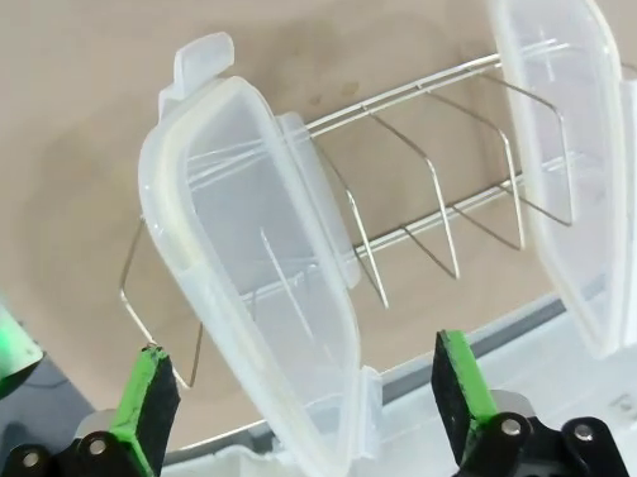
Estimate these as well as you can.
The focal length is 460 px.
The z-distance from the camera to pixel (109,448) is 9 cm.
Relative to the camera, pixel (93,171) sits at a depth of 28 cm.
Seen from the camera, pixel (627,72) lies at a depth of 29 cm.
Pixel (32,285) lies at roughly 30 cm from the camera.
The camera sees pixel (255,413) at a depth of 37 cm.
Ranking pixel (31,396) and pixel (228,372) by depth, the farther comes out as pixel (31,396).
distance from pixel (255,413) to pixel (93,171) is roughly 23 cm
